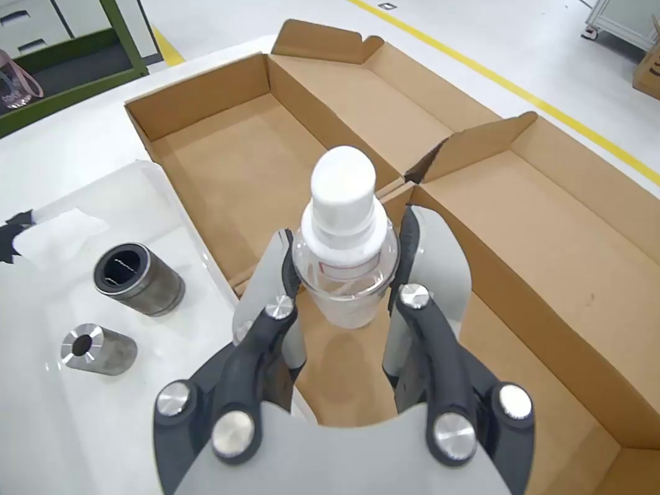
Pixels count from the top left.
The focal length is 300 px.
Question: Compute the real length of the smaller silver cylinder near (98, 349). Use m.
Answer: Around 0.060 m, longest side.

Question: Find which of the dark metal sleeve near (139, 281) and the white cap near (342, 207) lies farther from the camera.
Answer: That's the dark metal sleeve.

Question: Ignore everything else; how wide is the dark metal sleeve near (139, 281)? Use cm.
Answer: 5.4 cm wide.

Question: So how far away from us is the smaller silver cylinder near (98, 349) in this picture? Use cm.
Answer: It's about 23.4 cm away.

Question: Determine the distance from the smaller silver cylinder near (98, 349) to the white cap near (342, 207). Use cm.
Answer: Best guess: 28.7 cm.

